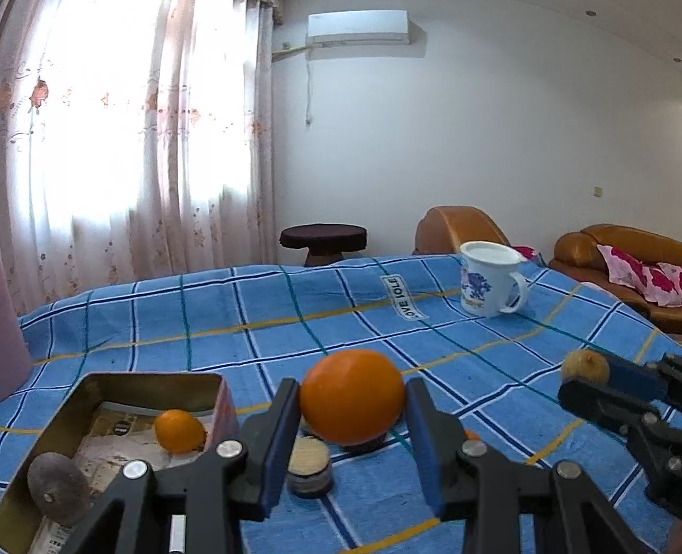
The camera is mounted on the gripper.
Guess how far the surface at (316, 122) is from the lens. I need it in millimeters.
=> 2443 mm
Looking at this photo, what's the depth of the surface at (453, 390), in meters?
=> 0.285 m
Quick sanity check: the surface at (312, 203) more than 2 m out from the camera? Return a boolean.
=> true
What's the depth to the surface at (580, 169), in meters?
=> 2.173 m
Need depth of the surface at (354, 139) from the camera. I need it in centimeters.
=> 244.6 cm
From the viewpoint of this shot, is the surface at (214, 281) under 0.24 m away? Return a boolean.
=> false
